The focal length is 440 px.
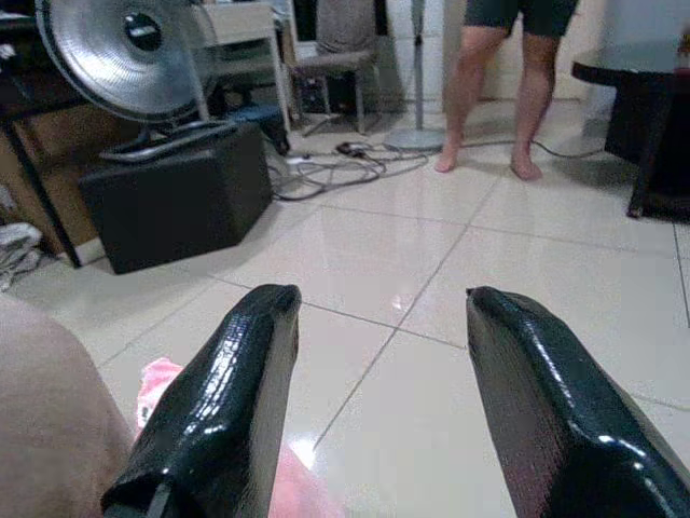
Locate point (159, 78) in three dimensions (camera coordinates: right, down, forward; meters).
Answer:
(-0.540, -0.512, 1.256)

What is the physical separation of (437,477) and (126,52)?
1273 mm

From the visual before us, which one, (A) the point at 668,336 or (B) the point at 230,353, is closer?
(B) the point at 230,353

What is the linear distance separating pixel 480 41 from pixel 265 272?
3.351 ft

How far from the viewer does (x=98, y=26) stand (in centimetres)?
116.5

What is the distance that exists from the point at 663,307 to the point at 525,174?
2.550 feet

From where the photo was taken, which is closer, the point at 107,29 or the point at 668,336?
the point at 668,336

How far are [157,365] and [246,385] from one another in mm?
391

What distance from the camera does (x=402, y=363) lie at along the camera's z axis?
2.948 feet

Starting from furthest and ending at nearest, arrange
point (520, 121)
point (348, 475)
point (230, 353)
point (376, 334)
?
point (520, 121)
point (376, 334)
point (348, 475)
point (230, 353)

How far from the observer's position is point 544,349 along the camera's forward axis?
0.069 m

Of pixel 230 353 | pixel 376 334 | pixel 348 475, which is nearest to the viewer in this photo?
pixel 230 353

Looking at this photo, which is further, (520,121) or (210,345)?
(520,121)

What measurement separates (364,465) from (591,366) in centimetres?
72.9

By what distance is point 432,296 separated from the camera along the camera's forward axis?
1067 mm

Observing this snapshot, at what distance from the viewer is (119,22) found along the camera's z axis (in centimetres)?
118.2

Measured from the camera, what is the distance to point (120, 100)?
1201 mm

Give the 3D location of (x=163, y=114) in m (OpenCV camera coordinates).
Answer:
(-0.545, -0.421, 1.297)

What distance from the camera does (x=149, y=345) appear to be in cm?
100.9

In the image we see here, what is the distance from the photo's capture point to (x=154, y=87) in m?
1.254

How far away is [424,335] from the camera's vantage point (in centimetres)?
96.2

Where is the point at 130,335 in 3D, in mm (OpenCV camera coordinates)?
(-517, 182, 1047)

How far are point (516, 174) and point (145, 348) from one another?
1379 mm
